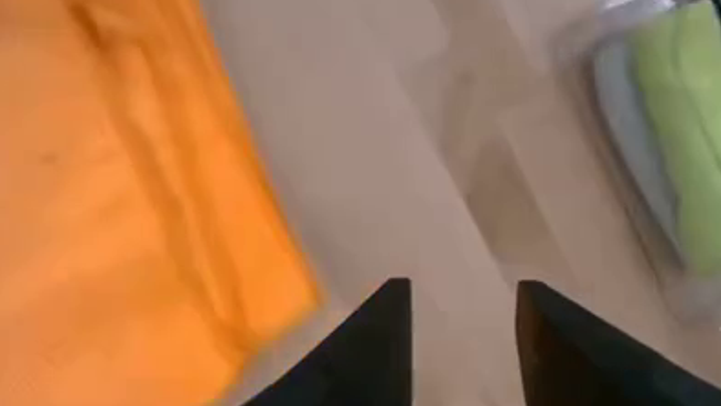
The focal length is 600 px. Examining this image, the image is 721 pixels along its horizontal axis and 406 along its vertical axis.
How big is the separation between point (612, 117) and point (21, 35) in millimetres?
330

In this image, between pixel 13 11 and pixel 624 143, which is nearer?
pixel 13 11

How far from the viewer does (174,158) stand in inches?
10.43

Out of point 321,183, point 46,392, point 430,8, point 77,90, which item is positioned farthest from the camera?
point 430,8

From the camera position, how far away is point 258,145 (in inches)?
11.44

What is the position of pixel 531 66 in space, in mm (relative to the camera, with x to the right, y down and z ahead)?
(110, -87, 371)

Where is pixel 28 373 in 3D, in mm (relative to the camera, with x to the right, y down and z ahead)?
(-120, 63, 229)

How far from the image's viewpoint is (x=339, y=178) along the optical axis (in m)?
0.305

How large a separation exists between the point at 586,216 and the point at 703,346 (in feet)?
0.454

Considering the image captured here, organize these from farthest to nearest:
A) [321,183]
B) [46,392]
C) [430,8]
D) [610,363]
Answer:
[430,8]
[321,183]
[46,392]
[610,363]

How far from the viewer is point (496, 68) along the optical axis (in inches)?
14.15

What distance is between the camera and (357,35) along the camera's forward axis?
323 millimetres

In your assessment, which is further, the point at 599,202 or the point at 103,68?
the point at 599,202

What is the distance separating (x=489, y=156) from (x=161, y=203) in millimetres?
184

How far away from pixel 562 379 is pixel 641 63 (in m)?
0.340

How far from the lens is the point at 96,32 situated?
265 millimetres

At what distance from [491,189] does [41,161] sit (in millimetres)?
224

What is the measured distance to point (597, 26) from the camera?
402 millimetres

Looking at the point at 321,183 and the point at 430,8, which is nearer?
the point at 321,183

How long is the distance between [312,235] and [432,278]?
0.071 metres

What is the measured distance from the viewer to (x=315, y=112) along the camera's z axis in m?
0.305

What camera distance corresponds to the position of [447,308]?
318 mm

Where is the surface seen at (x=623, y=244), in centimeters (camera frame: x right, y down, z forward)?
(17.5, 2.7, 38.1)
